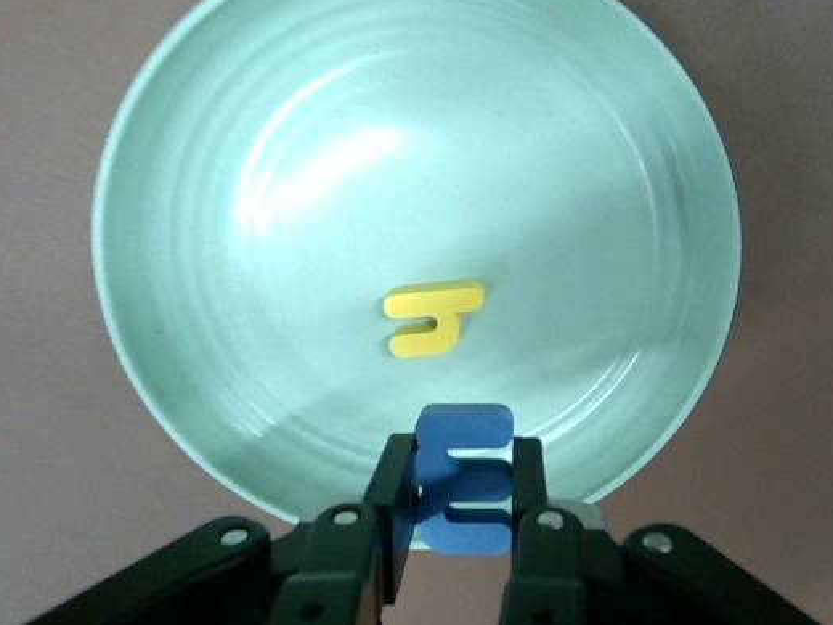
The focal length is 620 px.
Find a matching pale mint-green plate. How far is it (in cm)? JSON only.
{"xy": [395, 108], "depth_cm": 20.0}
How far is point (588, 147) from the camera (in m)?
0.203
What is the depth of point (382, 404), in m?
0.227
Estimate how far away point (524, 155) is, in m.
0.205
